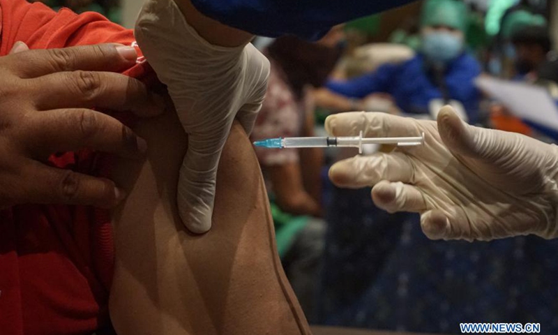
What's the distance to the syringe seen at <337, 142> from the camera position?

Around 67.1 centimetres.

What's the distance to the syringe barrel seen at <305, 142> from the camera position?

Around 66.3 centimetres.

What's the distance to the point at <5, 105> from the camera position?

Around 60.1 centimetres.

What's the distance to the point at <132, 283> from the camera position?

Around 62.8 centimetres.

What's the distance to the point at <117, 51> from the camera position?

Around 62.0 centimetres.

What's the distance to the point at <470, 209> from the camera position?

Around 69.7 centimetres.

